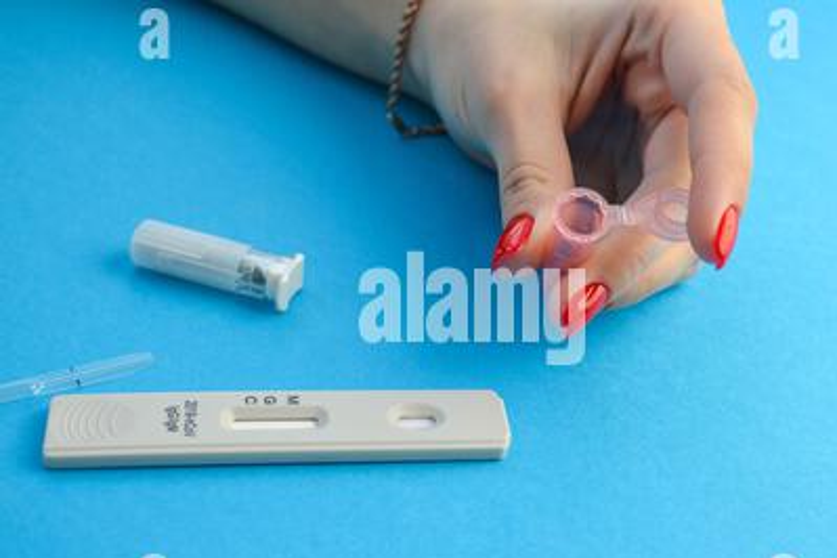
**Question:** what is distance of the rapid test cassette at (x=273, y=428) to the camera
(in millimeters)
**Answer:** 300

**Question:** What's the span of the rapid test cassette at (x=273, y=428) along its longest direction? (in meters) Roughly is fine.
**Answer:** 0.07

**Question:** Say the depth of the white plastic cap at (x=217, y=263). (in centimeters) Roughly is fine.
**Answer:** 32

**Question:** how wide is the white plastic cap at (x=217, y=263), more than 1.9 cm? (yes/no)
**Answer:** No.

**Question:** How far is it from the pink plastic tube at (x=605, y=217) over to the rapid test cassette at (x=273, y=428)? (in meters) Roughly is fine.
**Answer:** 0.06

